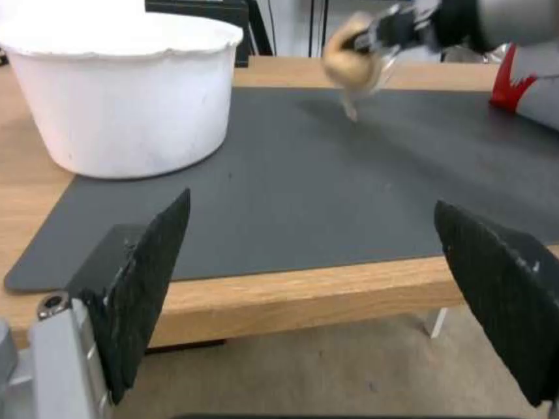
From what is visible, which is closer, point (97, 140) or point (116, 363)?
point (116, 363)

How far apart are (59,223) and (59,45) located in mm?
197

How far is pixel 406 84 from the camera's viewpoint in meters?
0.658

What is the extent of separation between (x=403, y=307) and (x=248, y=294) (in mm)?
117

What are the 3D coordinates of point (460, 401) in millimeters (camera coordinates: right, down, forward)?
(605, 482, 1035)

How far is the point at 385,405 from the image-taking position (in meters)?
1.015

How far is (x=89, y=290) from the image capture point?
0.081 metres

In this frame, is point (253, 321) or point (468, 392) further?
point (468, 392)

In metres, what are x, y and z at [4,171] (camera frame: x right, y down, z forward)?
(-0.281, -0.029, 0.327)

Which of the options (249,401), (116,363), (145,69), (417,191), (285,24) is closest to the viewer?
(116,363)

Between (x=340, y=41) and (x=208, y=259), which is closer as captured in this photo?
(x=208, y=259)

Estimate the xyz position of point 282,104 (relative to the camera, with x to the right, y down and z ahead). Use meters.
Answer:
(0.006, -0.127, 0.510)

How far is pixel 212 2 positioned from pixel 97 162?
1.456 feet

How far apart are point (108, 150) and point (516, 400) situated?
1333 mm

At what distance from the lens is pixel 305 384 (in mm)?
1056

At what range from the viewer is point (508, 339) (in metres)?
0.090

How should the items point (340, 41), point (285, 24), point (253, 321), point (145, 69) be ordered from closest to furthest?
point (253, 321) → point (145, 69) → point (340, 41) → point (285, 24)

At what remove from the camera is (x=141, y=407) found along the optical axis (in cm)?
98.6

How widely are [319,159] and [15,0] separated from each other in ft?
2.430

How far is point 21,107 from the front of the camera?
0.454m

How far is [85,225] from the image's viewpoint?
266mm

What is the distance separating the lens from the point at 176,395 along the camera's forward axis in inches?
40.02

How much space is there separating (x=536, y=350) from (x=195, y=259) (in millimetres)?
209
